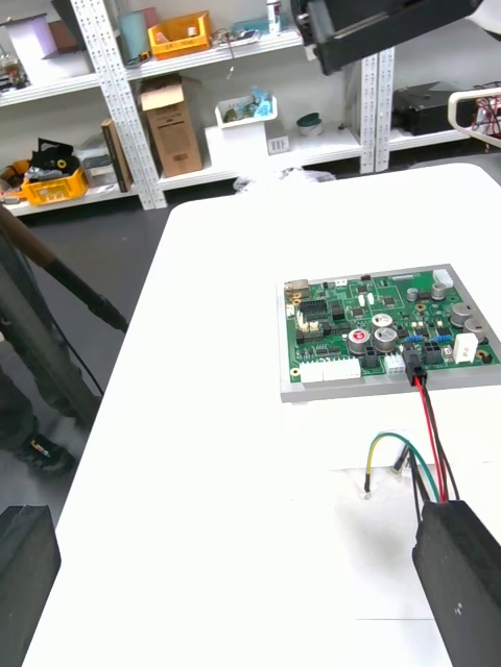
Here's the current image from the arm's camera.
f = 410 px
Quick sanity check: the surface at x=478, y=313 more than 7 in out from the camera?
yep
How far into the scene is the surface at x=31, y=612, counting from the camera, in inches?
3.4 in
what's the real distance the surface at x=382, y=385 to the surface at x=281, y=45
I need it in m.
2.325 m
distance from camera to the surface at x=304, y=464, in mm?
463 mm
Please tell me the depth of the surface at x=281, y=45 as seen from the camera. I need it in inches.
82.5 in
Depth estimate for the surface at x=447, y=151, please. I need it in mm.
2475 mm
